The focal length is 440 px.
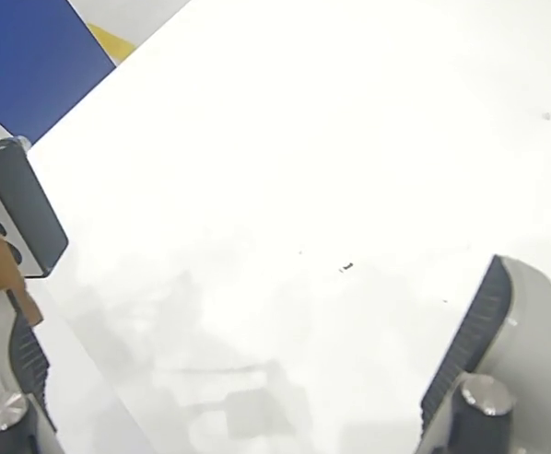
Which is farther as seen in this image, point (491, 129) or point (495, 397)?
point (491, 129)

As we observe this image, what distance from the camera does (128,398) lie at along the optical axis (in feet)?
1.14

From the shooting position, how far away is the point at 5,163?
186 mm

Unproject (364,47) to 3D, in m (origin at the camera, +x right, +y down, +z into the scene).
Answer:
(0.098, -0.193, 0.499)

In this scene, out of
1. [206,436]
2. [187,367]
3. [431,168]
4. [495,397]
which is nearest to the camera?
[495,397]

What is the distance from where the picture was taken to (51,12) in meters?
1.21

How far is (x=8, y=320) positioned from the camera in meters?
0.10

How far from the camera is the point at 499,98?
413mm

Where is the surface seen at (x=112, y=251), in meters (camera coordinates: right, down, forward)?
(-0.163, 0.023, 0.442)

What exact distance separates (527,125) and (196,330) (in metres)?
0.32

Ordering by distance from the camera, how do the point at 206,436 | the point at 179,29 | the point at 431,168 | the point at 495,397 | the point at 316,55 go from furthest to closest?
the point at 179,29
the point at 316,55
the point at 431,168
the point at 206,436
the point at 495,397

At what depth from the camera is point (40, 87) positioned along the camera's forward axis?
1269mm

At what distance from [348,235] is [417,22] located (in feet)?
0.88

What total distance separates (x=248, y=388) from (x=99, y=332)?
0.516 ft

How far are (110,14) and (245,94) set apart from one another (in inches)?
82.74

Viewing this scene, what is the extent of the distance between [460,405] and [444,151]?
356 mm

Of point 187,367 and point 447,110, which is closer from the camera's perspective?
point 187,367

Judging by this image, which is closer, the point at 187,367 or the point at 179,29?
the point at 187,367

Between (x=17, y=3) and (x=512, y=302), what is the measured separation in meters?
1.42

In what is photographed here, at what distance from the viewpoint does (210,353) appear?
0.35m

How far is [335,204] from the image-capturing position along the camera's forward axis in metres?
0.40

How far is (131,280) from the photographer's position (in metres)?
0.41

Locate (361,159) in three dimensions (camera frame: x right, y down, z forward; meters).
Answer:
(0.081, -0.062, 0.418)
